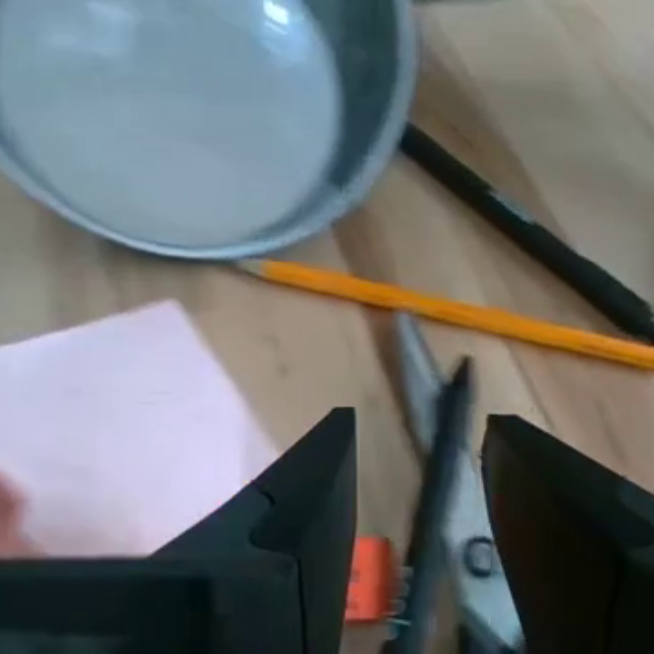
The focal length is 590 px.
Which horizontal and vertical shift centers the end effector on the orange eraser @ (x=369, y=584)? Round it.
Answer: 1 cm left / 6 cm down
How much more forward travel do the fingers need to be level with the black pen @ (x=604, y=291)? Round it.
Answer: 10 cm
Q: how far are the fingertips from the pencil @ (x=482, y=318)? Round it.
Answer: 9 cm
How far do I need to slide sideways to line up with the black pen @ (x=604, y=291)? Round it.
Answer: 7 cm right
